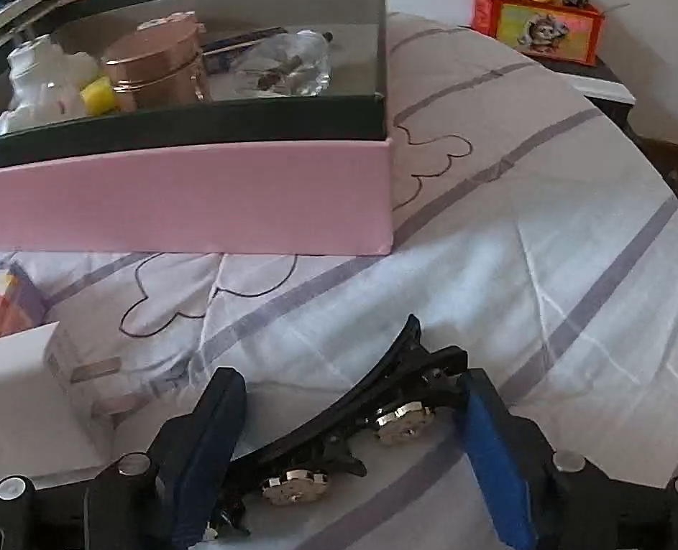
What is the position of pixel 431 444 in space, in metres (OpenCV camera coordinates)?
(0.023, 0.043, 0.105)

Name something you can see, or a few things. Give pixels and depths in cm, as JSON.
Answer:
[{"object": "hair clip", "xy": [356, 421], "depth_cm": 10.2}, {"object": "charger", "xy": [3, 408], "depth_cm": 8.6}]

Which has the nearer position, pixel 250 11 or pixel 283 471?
pixel 283 471

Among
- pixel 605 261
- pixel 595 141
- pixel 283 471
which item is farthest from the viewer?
pixel 595 141

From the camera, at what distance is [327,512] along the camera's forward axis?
0.313 feet

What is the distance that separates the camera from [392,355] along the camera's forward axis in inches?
4.55

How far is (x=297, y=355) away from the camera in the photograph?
0.125 meters

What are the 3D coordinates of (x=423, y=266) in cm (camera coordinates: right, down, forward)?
(2.7, -0.3, 14.3)

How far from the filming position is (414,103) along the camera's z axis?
210mm

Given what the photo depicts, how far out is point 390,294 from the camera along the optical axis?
13.7cm

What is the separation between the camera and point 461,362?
11.3cm

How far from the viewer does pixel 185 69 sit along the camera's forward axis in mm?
166

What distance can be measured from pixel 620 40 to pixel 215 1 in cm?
133.8

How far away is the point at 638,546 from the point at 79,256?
19.8cm

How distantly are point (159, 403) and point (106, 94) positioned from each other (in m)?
0.188

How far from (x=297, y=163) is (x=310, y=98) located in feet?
0.065

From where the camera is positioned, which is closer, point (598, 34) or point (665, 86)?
point (598, 34)

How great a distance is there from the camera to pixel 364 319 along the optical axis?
0.432 ft
